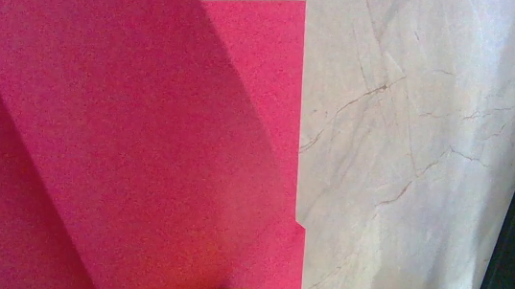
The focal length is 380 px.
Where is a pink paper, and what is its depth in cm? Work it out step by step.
Location: (125, 96)
Edge pixels: (30, 153), (227, 57)
Apparent size = √((227 - 30)² + (153 - 57)²) = 219 px
True size ≈ 3.8 cm
Depth = focal length × true size / apparent size = 380 × 3.8 / 219 = 6.6 cm
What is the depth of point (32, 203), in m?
0.06
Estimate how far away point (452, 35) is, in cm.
14.5
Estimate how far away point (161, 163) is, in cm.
6.8
